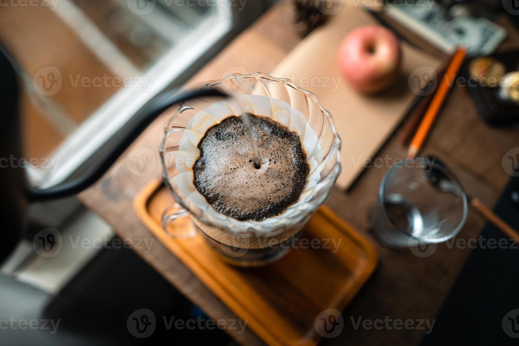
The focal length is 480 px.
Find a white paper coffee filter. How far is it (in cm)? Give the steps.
Location: (238, 109)
Edge pixels: (176, 160), (322, 159)
Size in pixels = √((322 - 176)² + (160 - 159)²) = 146 px
Real size ≈ 11.4 cm
Distance from the camera = focal length × real size / size in pixels = 480 × 11.4 / 146 = 37.5 cm
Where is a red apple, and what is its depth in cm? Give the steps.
Location: (370, 58)
Edge pixels: (369, 93), (370, 25)
Size in pixels = √((370 - 369)² + (93 - 25)²) = 68 px
Real size ≈ 6.8 cm
Distance from the camera = focal length × real size / size in pixels = 480 × 6.8 / 68 = 48.0 cm
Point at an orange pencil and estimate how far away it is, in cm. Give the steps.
Location: (436, 103)
Edge pixels: (409, 157), (463, 48)
Size in pixels = √((463 - 409)² + (157 - 48)²) = 122 px
Real size ≈ 12.5 cm
Distance from the camera = focal length × real size / size in pixels = 480 × 12.5 / 122 = 49.2 cm
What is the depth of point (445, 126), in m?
0.49
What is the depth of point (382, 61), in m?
0.48
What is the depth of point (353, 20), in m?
0.53
